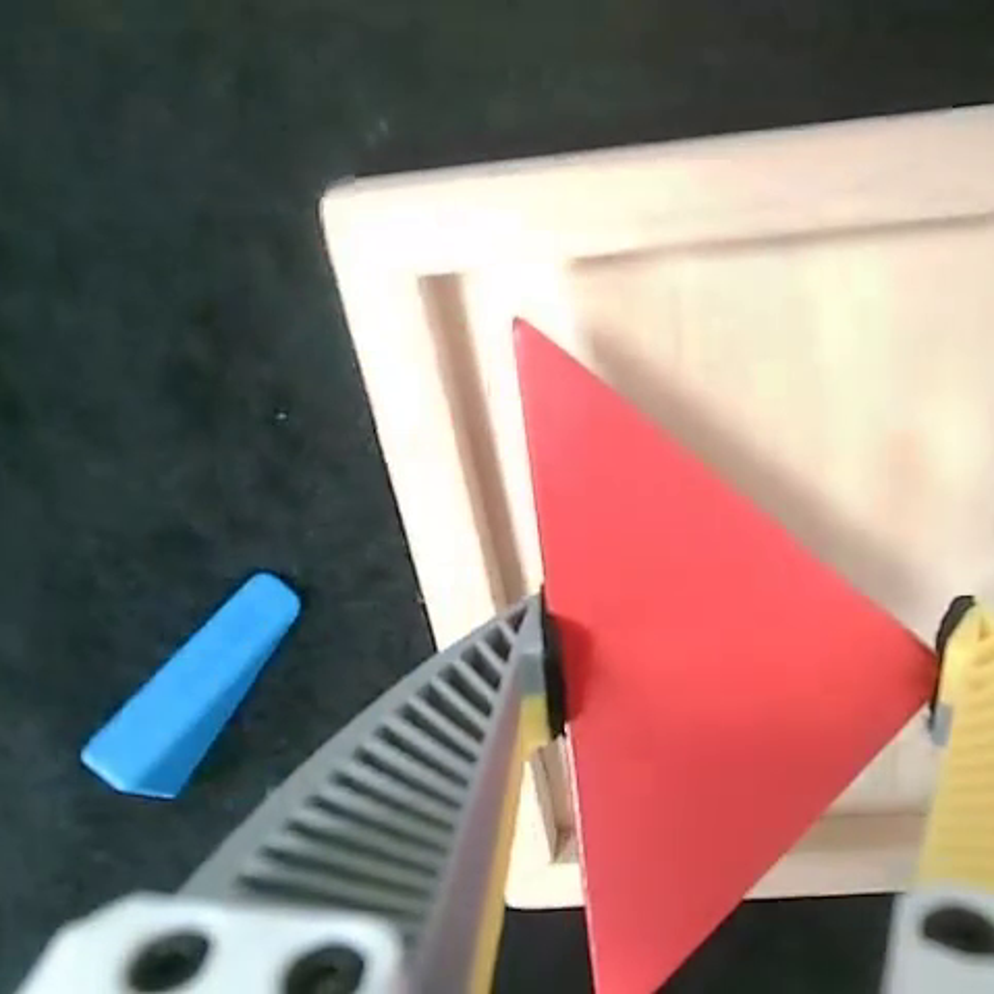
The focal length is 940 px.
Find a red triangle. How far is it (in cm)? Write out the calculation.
Location: (739, 681)
Endpoints: (562, 660), (892, 618)
Size in the image = sqrt((892 - 562)**2 + (660 - 618)**2) = 333 px
True size ~ 4.0 cm
Distance = focal length * true size / size in the image = 940 * 4.0 / 333 = 11.3 cm
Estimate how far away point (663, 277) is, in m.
0.114
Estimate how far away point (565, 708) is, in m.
0.117
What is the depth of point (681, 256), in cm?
11.2
